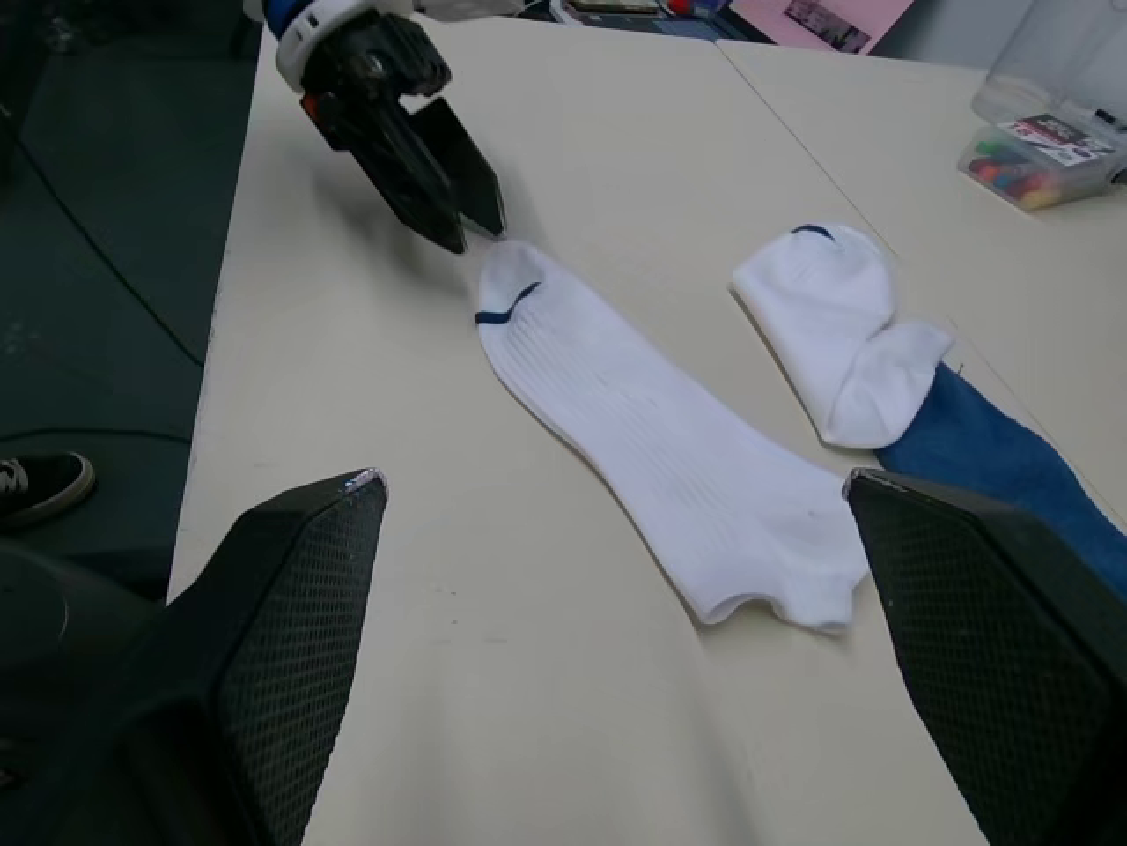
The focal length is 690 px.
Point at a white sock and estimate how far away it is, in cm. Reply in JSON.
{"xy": [742, 520], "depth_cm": 26.4}
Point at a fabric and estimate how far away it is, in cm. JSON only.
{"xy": [960, 441], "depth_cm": 30.9}
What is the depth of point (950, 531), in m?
0.077
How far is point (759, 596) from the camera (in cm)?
23.9
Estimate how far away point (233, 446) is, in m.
0.248
